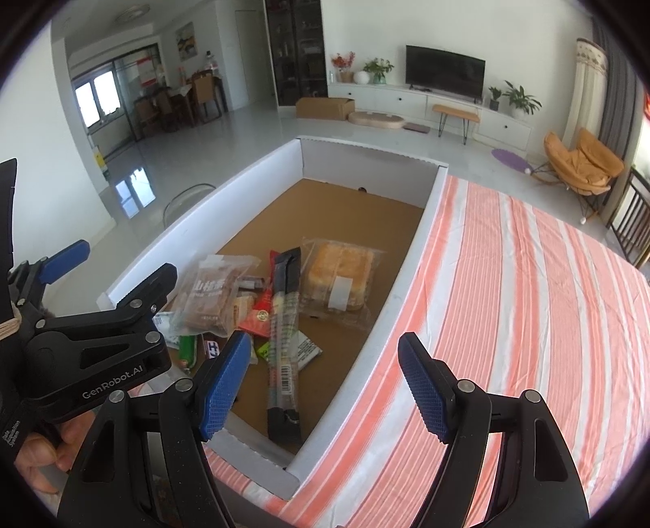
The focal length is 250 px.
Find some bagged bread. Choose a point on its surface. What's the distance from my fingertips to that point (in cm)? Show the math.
Where the fingertips would meet: at (323, 337), depth ≈ 12.9 cm
Bagged bread: at (337, 270), depth ≈ 29.1 cm
Ahead = object depth - fingertip depth = 29.1 - 12.9 = 16.2 cm
Right of the fingertips ≈ 1.7 cm
Down from the fingertips ≈ -3.4 cm
Distance = √(ahead² + right² + down²) = √(16.2² + 1.7² + (-3.4)²) = 16.6 cm
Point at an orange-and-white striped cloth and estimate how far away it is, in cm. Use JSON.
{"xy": [513, 297], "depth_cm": 28.9}
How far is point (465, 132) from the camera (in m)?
2.00
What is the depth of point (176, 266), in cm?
31.9
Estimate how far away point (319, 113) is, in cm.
246.6
